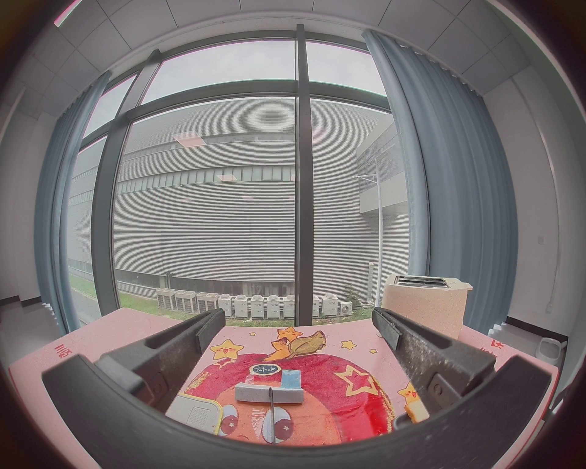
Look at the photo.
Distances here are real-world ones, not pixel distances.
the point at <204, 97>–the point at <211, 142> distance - 0.398 metres
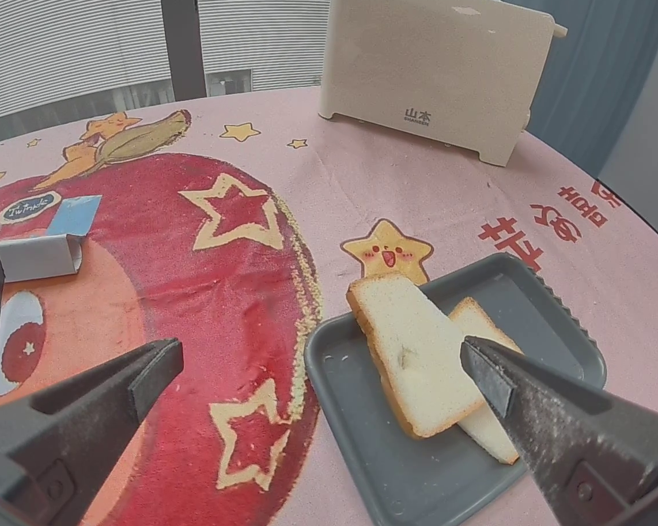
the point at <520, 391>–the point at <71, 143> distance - 0.421 metres
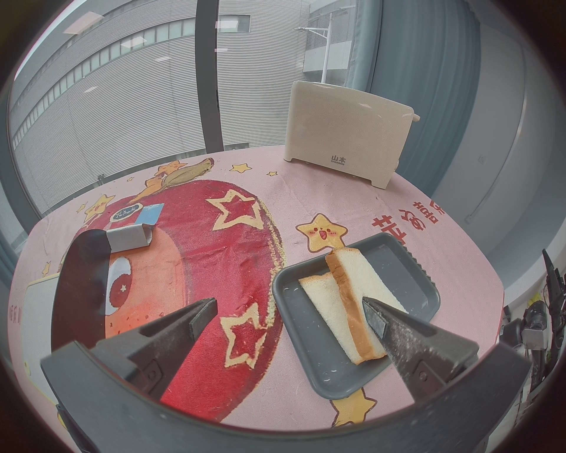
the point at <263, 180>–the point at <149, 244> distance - 0.194 metres
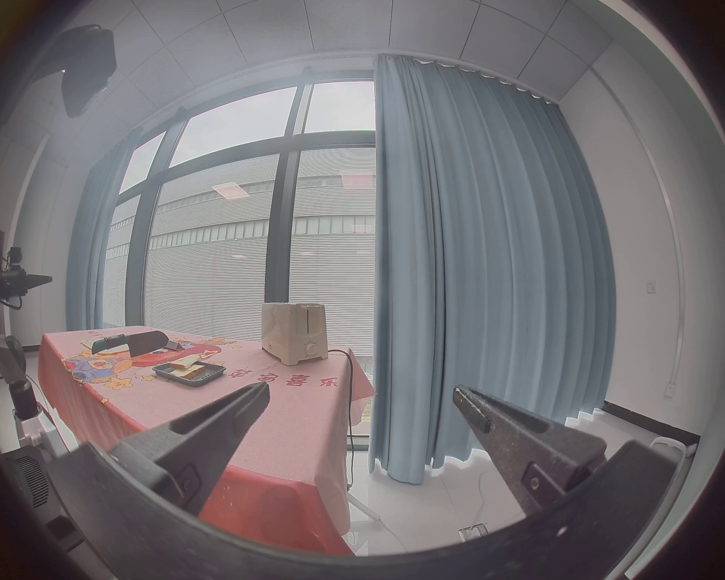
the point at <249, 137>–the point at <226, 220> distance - 0.705 metres
